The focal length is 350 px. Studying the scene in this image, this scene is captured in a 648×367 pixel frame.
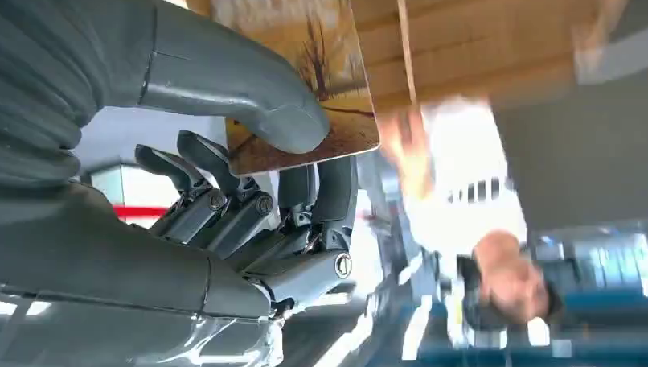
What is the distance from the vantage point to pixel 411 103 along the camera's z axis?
24.4 cm

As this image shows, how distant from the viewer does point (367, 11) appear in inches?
7.89

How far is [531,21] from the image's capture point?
20.3cm

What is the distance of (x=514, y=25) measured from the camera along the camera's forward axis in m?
0.205

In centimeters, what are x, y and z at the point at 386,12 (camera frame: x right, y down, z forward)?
(3.6, -9.8, 20.0)

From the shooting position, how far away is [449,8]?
198 millimetres

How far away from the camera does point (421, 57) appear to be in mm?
219

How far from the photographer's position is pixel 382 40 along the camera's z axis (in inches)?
8.35

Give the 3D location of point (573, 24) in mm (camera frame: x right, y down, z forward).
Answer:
(145, -93, 203)

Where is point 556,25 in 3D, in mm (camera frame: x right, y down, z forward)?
(137, -93, 204)

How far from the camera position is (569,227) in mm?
261

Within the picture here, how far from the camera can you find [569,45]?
21.3 centimetres
